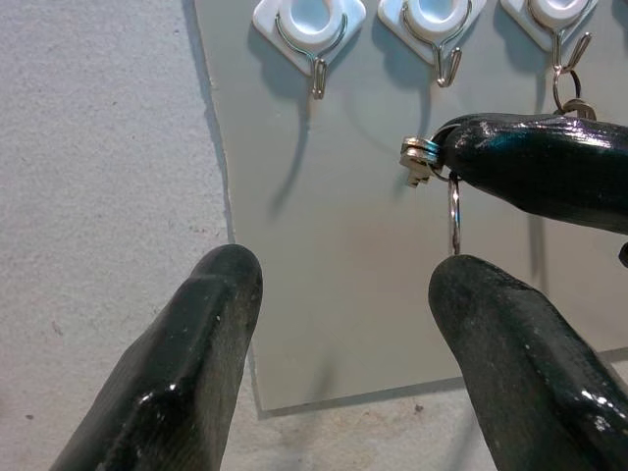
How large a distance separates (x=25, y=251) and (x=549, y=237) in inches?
11.47

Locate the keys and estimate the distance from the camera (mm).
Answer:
(425, 158), 135 mm

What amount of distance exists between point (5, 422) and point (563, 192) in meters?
0.296

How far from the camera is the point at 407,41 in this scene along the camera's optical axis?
0.202 metres

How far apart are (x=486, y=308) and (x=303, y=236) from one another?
149mm

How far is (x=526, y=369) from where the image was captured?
0.062 m

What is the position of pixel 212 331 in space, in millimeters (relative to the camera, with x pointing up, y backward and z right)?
(-16, -65, -18)

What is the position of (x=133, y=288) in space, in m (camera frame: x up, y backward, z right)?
(-0.030, -0.216, -0.101)

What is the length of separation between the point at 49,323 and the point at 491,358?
9.04 inches

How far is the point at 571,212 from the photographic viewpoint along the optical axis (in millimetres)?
123

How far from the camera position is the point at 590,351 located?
0.062m

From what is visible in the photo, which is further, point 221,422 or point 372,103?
point 372,103

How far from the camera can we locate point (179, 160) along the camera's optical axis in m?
0.207

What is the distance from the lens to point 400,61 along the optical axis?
0.676 feet

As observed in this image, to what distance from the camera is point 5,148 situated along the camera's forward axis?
0.197m

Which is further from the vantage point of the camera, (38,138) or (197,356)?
(38,138)

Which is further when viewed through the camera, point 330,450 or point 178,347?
point 330,450

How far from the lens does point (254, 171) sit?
209 mm
